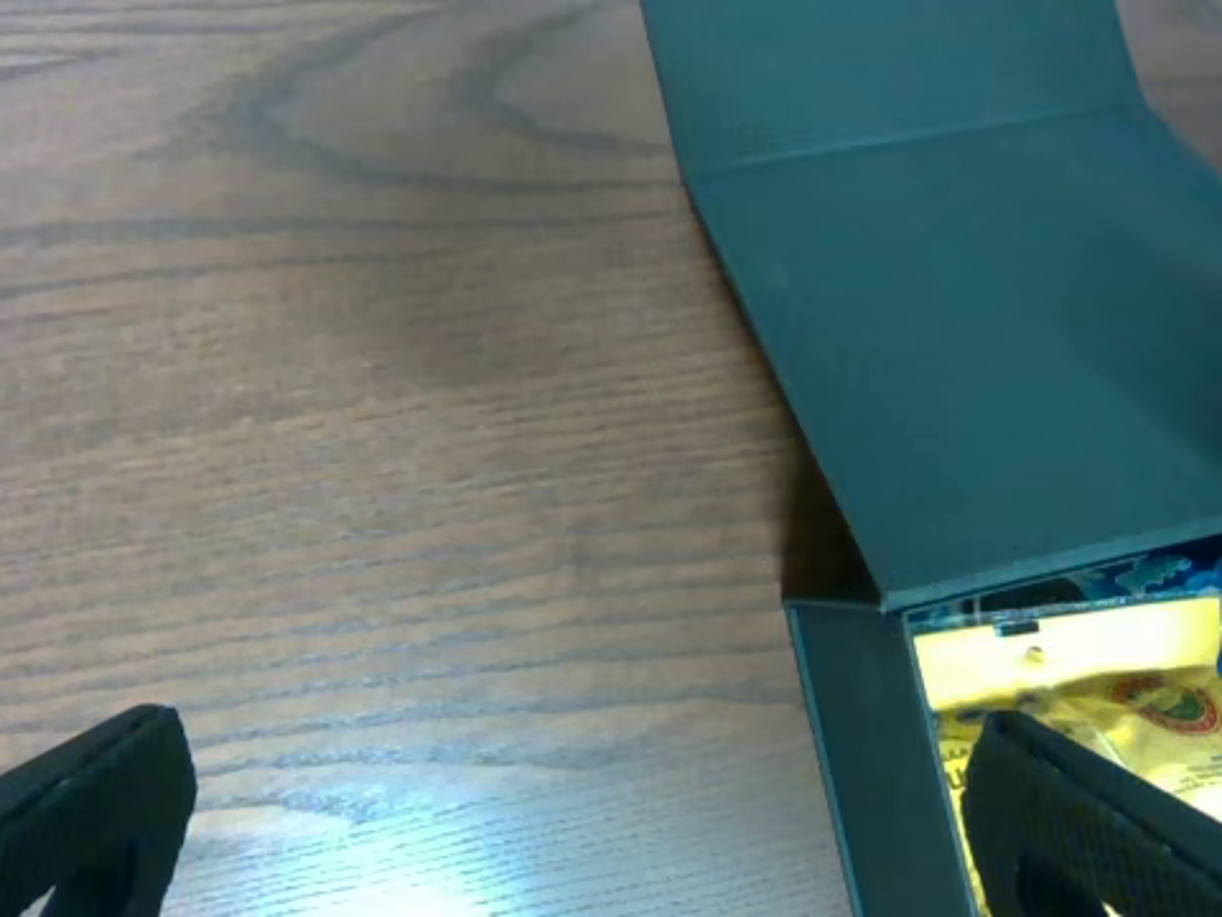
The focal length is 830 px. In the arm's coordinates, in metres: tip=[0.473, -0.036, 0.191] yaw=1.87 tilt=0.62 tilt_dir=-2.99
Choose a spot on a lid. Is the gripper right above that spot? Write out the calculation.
Lid: at (1078, 368)
Where the gripper would land: (508, 643)
Offset right in the image: about 0.176 m
Offset up in the image: about 0.090 m
Image right, in the arm's axes = (cos(yaw), sin(yaw)) = (cos(1.87), sin(1.87)) = (-0.295, 0.956)
Image up, in the arm's axes = (-sin(yaw), cos(yaw)) = (-0.956, -0.295)
Move = offset right * image right + offset up * image up = 0.176 * (-0.295, 0.956) + 0.090 * (-0.956, -0.295) = (-0.138, 0.142) m
Target = tip + move = (0.473, -0.036) + (-0.138, 0.142) = (0.335, 0.106) m
Length of the move = sqrt((-0.138)^2 + 0.142^2) = 0.198 m
Lined up (within 0.02 m)? 0.198 >= 0.02, so no
